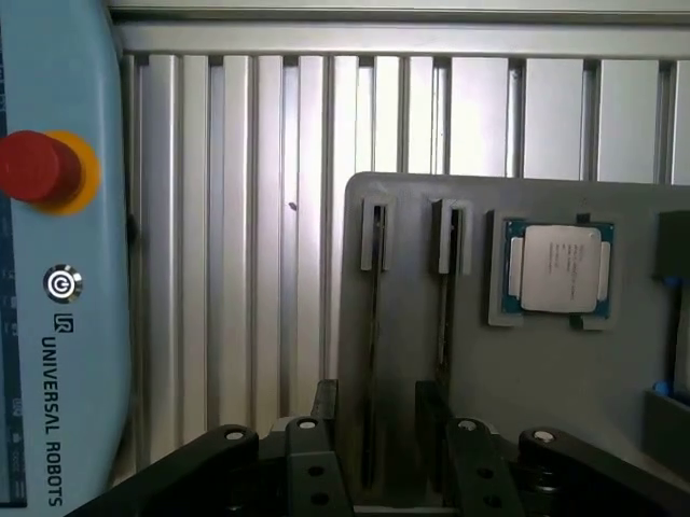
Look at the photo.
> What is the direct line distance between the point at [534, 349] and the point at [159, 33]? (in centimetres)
26 cm.
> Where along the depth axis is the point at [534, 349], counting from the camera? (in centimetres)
22 cm.
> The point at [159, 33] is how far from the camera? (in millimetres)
225 mm.
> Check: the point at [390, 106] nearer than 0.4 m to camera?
Yes.
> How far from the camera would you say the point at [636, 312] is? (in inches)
9 in.
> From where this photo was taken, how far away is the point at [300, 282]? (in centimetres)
23 cm.
